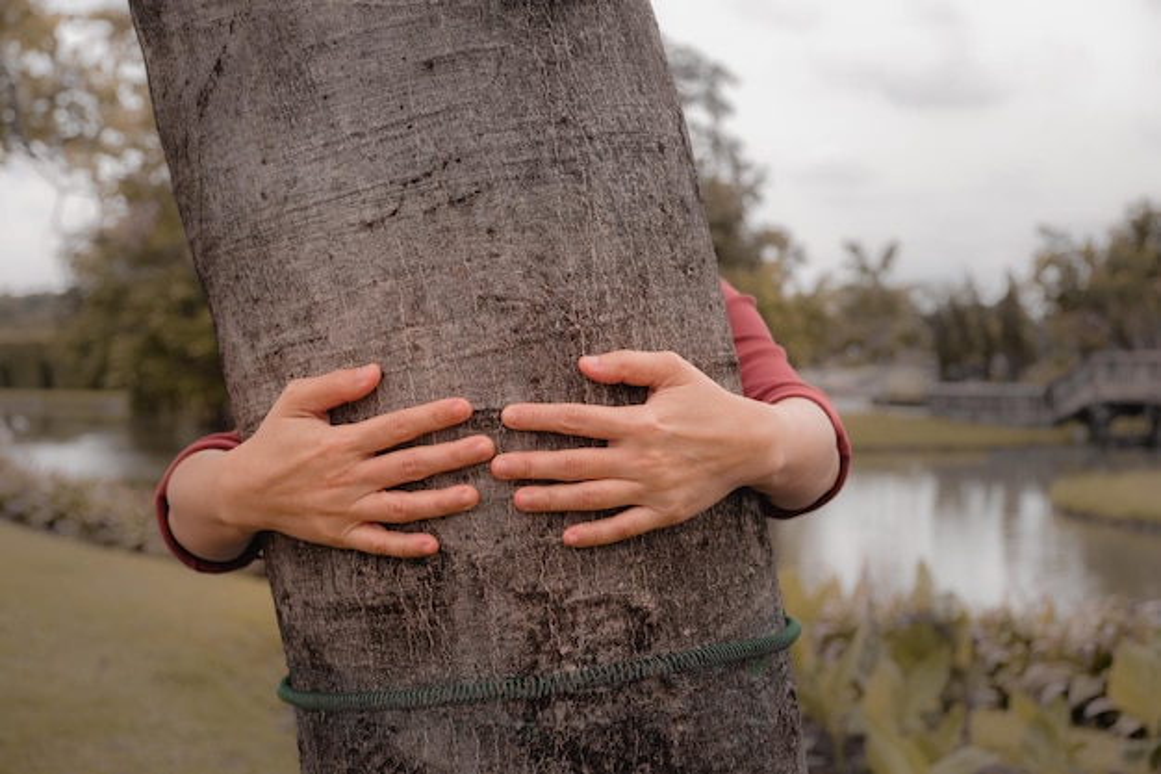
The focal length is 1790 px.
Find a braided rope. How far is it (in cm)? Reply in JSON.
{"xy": [538, 683], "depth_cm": 100.2}
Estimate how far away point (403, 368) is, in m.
1.02
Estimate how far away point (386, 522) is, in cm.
101.4
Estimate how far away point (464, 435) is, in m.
1.01
